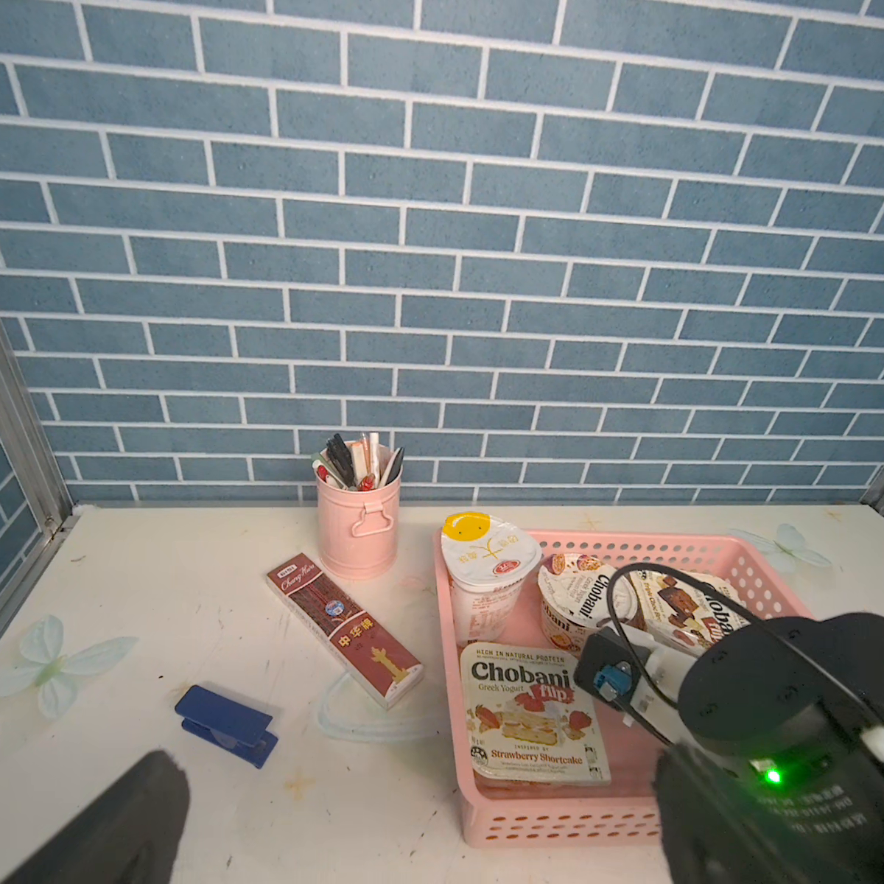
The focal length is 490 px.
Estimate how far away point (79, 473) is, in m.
0.641
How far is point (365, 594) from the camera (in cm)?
54.0
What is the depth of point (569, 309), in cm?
57.6
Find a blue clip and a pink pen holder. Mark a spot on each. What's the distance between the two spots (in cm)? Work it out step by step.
Blue clip: at (220, 720), depth ≈ 39.3 cm
Pink pen holder: at (357, 517), depth ≈ 51.2 cm
Offset across the image ≈ 16.8 cm
Depth offset = 51.2 - 39.3 = 11.9 cm
Straight-line distance = √(offset across the image² + depth offset²) = √(16.8² + 11.9²) = 20.6 cm
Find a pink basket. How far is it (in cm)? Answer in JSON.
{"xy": [608, 815], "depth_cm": 32.8}
